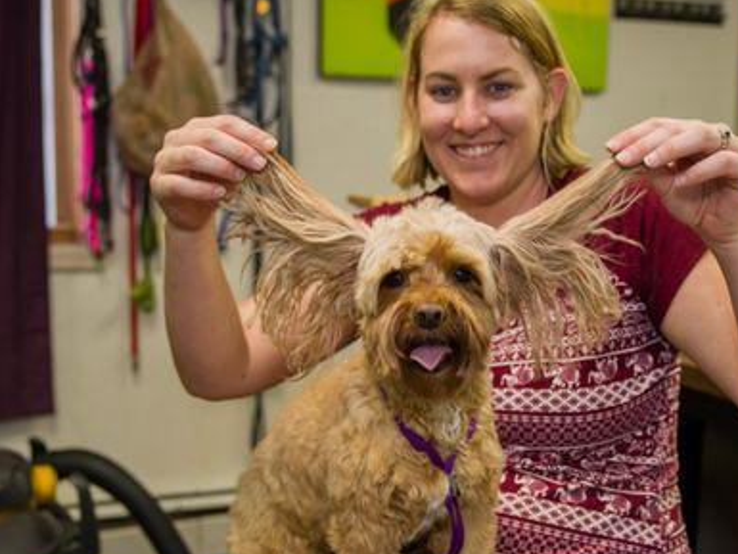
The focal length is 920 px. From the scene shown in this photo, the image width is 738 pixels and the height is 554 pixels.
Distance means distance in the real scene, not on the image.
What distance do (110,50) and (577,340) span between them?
2209mm

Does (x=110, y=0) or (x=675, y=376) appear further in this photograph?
(x=110, y=0)

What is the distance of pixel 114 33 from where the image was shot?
2.99 m

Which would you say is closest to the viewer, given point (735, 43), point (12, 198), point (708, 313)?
point (708, 313)

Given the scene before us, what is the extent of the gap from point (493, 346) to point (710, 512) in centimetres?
135

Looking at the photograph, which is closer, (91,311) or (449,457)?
(449,457)

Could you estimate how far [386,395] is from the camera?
1.15 m

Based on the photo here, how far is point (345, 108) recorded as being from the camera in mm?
3307

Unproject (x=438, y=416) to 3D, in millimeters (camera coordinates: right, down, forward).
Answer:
(86, 174, 1131)

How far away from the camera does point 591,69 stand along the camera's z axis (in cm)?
361

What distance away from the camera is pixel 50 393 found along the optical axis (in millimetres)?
2974

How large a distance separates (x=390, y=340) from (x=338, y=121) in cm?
233

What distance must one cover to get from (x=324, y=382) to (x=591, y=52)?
107 inches

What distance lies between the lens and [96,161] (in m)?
2.97

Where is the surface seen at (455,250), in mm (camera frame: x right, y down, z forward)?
(104, -32, 1101)

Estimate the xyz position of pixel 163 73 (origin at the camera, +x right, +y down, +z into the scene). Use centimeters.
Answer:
(-65, -64, 294)

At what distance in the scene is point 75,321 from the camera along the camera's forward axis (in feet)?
10.1

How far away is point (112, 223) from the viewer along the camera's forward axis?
10.1 ft

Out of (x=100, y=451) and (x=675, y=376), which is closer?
(x=675, y=376)

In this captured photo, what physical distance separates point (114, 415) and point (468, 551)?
223 centimetres

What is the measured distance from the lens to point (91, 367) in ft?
10.2

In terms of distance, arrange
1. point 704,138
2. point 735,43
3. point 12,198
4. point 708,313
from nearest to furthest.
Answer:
point 704,138 < point 708,313 < point 12,198 < point 735,43

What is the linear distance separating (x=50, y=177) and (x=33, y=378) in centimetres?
68
